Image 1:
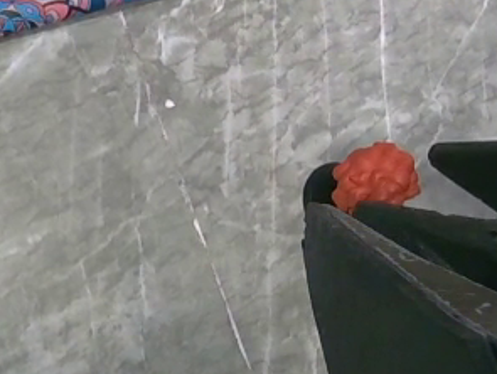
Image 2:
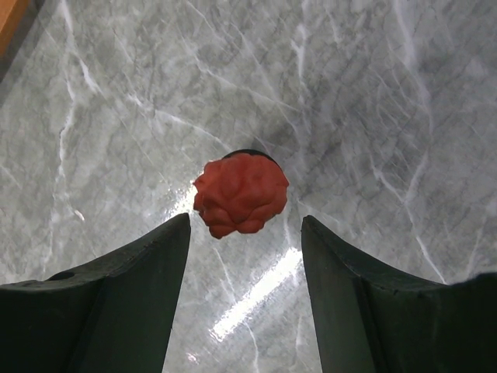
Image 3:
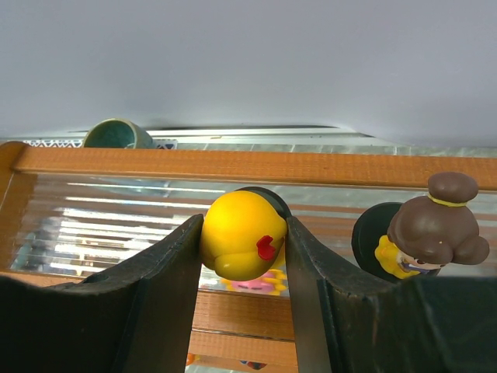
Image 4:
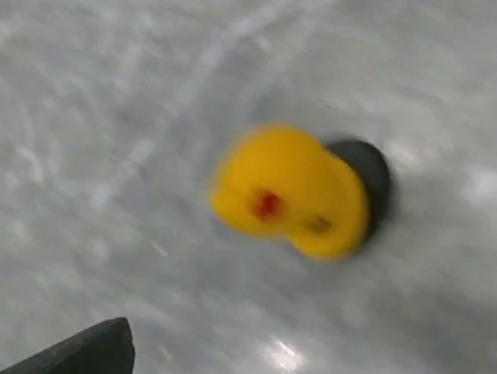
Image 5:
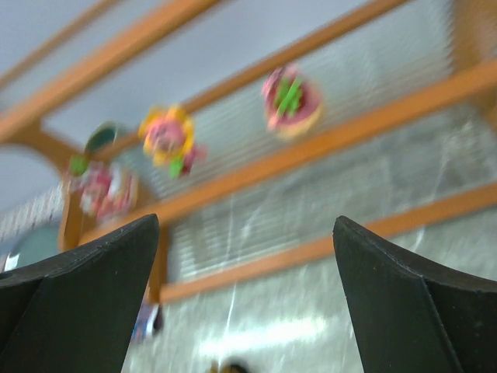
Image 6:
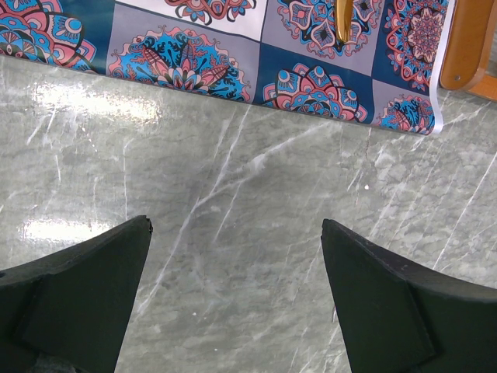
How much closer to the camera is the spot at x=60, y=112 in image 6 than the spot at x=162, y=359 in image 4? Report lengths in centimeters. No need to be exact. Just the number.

5

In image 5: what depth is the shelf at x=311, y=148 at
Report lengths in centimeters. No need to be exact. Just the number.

26

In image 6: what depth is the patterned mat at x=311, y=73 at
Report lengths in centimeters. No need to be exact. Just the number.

27

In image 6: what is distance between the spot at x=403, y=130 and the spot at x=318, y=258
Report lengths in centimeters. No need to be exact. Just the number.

15

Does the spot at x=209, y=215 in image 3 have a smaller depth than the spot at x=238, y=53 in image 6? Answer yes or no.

Yes.

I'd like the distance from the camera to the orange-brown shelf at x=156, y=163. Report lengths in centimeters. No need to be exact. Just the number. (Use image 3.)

20

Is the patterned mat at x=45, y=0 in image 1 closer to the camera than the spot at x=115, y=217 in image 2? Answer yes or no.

No.

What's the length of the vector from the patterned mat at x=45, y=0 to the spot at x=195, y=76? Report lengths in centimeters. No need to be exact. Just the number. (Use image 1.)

10

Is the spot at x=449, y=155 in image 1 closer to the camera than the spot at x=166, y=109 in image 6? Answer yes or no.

No.

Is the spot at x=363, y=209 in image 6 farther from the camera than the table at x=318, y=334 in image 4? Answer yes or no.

Yes.

